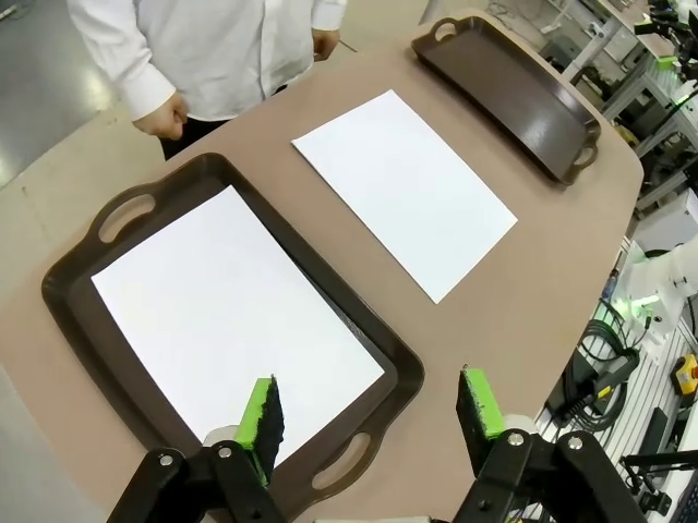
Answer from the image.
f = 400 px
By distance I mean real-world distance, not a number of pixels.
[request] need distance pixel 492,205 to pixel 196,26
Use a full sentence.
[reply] Pixel 492,205 and pixel 196,26 sit about 53.0 centimetres from each other.
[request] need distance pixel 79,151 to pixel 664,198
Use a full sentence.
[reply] Pixel 79,151 and pixel 664,198 sit about 302.0 centimetres from each other.
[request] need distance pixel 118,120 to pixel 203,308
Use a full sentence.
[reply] Pixel 118,120 and pixel 203,308 sit about 145.6 centimetres from each other.
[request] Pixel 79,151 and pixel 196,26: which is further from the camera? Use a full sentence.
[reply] Of the two, pixel 79,151 and pixel 196,26, the farther is pixel 79,151.
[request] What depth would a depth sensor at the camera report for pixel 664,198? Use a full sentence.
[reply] From where the picture was taken, pixel 664,198 is about 176.5 centimetres away.
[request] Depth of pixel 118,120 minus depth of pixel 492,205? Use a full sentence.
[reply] The depth gap between pixel 492,205 and the farther pixel 118,120 is 83.9 centimetres.
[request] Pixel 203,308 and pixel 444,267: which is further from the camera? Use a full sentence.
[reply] For pixel 203,308 versus pixel 444,267, the deeper object is pixel 444,267.
